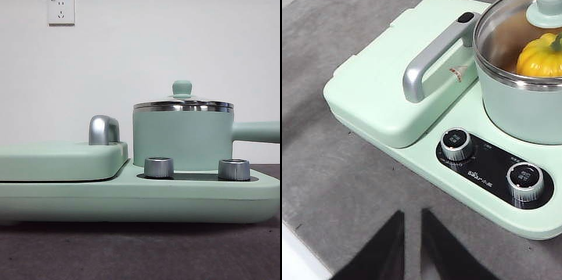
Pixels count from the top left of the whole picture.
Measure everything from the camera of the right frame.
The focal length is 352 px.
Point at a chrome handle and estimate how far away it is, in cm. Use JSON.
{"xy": [428, 60], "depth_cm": 40.4}
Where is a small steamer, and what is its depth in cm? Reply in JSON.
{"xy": [546, 111], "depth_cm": 33.2}
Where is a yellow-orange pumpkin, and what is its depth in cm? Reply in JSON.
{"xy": [555, 55], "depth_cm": 37.3}
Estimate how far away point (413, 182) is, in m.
0.46
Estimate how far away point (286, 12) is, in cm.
86.3
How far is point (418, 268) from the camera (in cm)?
38.4
